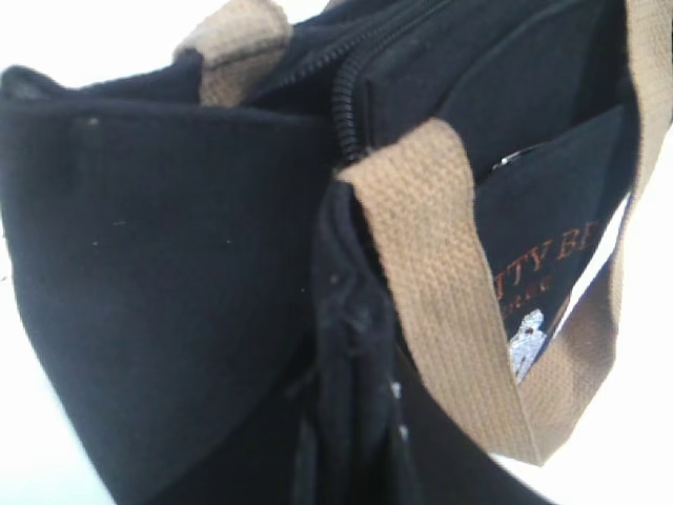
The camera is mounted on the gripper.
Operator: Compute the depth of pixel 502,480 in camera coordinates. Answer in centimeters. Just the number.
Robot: 6.8
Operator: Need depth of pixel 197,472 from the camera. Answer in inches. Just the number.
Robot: 2.7
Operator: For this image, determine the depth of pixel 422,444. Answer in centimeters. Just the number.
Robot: 7.6
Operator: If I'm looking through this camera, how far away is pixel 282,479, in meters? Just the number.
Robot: 0.066
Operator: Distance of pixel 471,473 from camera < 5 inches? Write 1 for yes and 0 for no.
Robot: 1
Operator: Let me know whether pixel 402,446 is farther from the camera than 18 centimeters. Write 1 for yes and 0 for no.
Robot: 0
